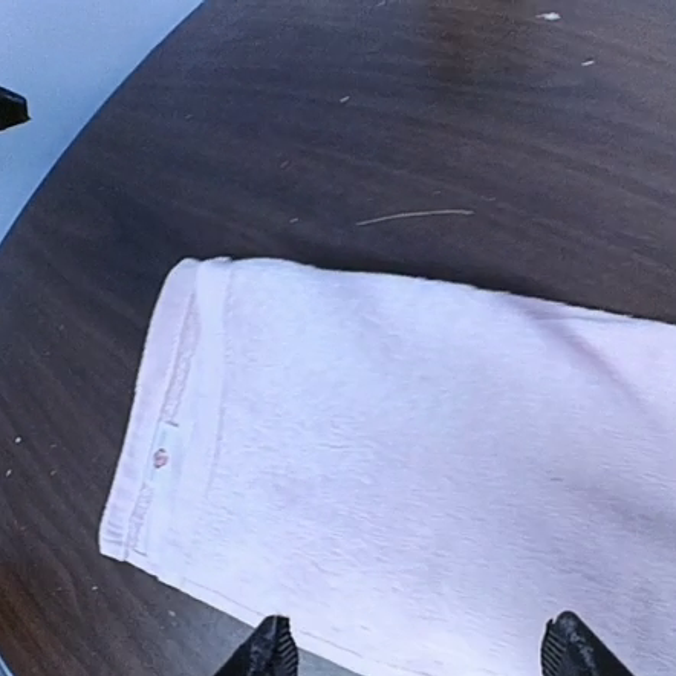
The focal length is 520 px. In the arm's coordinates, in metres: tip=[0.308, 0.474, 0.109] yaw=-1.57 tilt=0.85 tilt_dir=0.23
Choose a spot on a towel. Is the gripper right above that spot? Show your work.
Towel: pixel (415, 467)
Going straight down, the gripper lands at: (477, 613)
Offset right in the image ≈ -0.019 m
Offset up in the image ≈ 0.052 m
Image right, in the arm's axes = (cos(yaw), sin(yaw)) = (cos(-1.57), sin(-1.57)) = (0.001, -1.000)
Image up, in the arm's axes = (-sin(yaw), cos(yaw)) = (1.000, 0.001)
Move = offset right · image right + offset up · image up = -0.019 · (0.001, -1.000) + 0.052 · (1.000, 0.001) = (0.052, 0.019) m
Goal = tip + move = (0.308, 0.474) + (0.052, 0.019) = (0.360, 0.493) m
Distance to move = √(0.052² + 0.019²) = 0.055 m
Lined up (within 0.02 m)? 0.055 ≥ 0.02, so no
